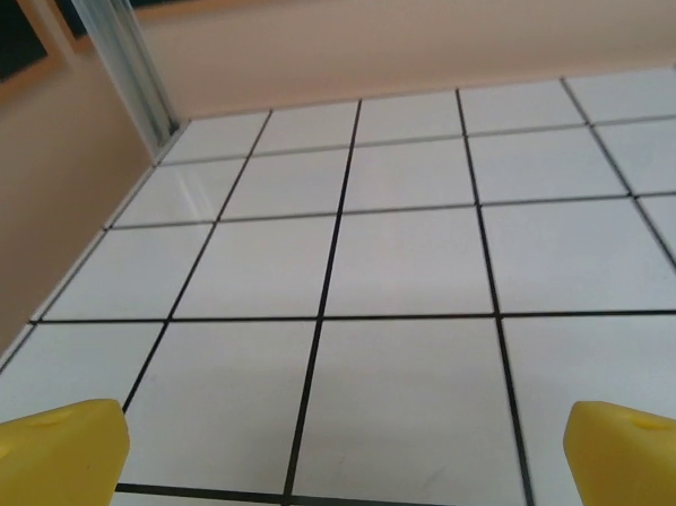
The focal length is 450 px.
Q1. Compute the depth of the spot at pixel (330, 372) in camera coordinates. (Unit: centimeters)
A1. about 23.5 cm

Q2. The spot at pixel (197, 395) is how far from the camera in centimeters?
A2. about 23.8 cm

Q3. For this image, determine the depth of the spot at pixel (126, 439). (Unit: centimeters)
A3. about 9.6 cm

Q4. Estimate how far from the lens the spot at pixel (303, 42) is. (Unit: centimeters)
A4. about 48.6 cm

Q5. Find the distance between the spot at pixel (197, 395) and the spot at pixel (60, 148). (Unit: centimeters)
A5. about 30.8 cm

